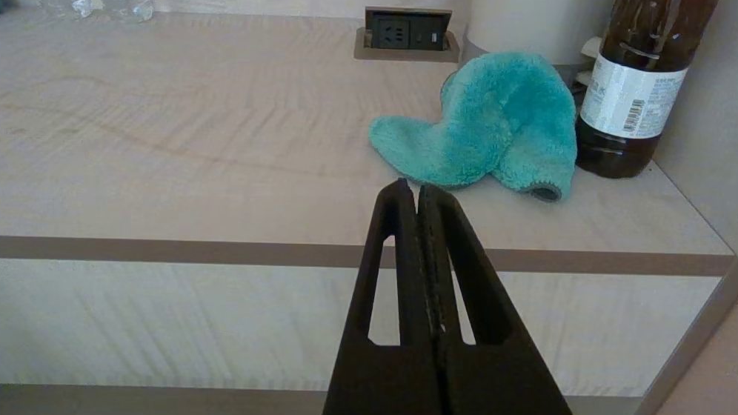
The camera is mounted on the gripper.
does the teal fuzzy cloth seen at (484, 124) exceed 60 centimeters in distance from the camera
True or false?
False
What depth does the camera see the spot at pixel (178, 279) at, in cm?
31.1 centimeters
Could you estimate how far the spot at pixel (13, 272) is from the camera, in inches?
12.1 inches
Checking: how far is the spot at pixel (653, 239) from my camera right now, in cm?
29.6 centimeters
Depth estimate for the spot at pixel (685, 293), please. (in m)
0.300 meters
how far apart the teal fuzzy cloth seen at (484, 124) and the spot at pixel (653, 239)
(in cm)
13.7 centimeters
